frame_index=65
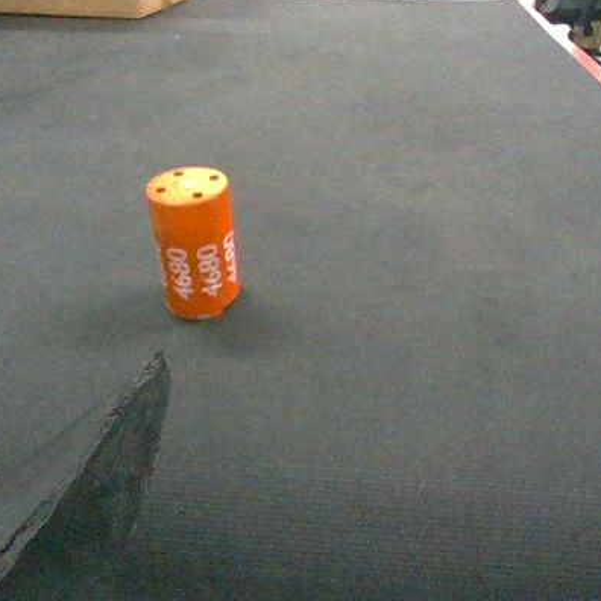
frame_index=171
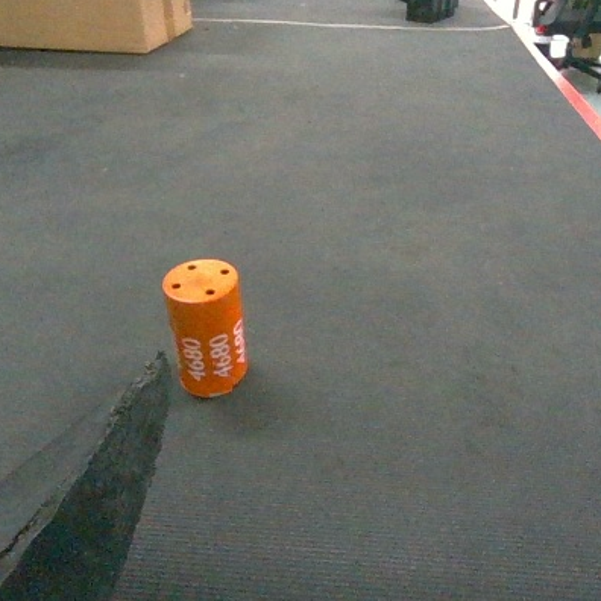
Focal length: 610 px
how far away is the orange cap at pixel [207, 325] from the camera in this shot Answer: Approximately 363mm.
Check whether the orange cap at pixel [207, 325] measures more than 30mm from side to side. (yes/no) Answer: yes
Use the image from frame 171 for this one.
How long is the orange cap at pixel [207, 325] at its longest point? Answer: Around 89mm, longest side.
